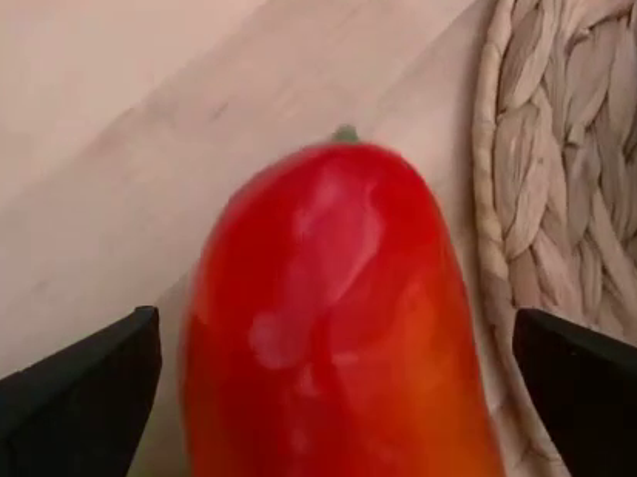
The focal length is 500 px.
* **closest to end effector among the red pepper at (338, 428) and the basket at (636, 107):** the red pepper
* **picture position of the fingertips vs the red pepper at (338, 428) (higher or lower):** higher
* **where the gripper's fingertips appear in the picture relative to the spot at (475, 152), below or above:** below
